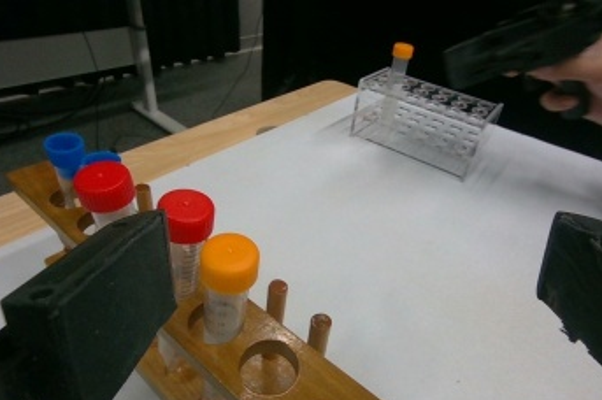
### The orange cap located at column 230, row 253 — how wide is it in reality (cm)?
Approximately 1.9 cm.

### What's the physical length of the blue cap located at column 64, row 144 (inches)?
I'd put the blue cap located at column 64, row 144 at 0.9 in.

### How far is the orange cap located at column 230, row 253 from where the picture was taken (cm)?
About 13.3 cm.

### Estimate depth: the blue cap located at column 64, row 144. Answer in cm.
It's about 18.8 cm away.

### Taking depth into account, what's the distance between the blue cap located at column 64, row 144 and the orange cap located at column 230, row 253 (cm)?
Close to 12.0 cm.

